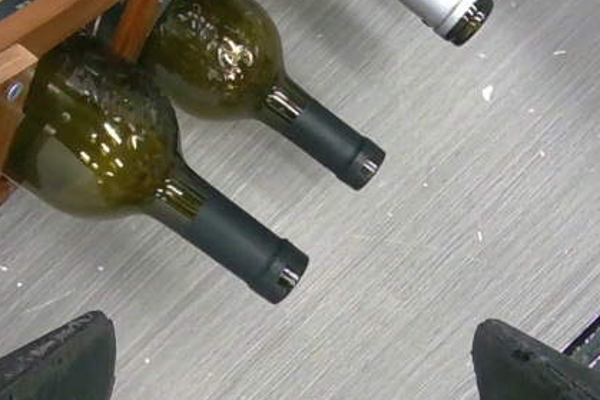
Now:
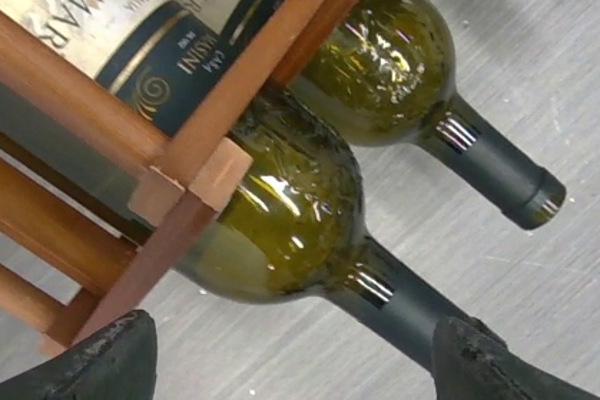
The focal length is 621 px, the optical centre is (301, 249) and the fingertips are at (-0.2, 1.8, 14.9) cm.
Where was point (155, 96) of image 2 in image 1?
out of view
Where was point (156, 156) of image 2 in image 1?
out of view
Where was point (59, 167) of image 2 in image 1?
out of view
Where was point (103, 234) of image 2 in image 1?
out of view
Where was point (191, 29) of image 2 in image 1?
out of view
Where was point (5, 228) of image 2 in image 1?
out of view
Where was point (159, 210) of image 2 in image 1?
out of view
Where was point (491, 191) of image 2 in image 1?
[320, 155]
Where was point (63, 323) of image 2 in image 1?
out of view
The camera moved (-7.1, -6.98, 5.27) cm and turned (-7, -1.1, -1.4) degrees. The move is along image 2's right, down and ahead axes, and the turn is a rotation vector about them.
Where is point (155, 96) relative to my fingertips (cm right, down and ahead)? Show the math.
Match in image 1: out of view, so can't triangulate
Depth by eye ~ 17.7 cm
Right of the camera = (x - centre x) * depth / focal length = (155 - 301) * 17.7 / 621 = -4.2 cm
Down from the camera = (y - centre y) * depth / focal length = (96 - 249) * 17.7 / 621 = -4.4 cm
From the fingertips = (right, down, depth) - fingertips = (-4.2, -4.4, 17.7) - (-0.2, 1.8, 14.9) = (-4.0, -6.2, 2.8) cm
If I closed now, would that point be between the fingertips? no
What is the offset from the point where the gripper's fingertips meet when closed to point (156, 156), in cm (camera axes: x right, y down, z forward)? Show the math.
Match in image 1: out of view, so can't triangulate
Depth by eye ~ 13.5 cm
Right of the camera = (x - centre x) * depth / focal length = (156 - 301) * 13.5 / 621 = -3.2 cm
Down from the camera = (y - centre y) * depth / focal length = (156 - 249) * 13.5 / 621 = -2.0 cm
From the fingertips = (right, down, depth) - fingertips = (-3.2, -2.0, 13.5) - (-0.2, 1.8, 14.9) = (-3.0, -3.8, -1.4) cm
If I closed now, would that point be between the fingertips? no
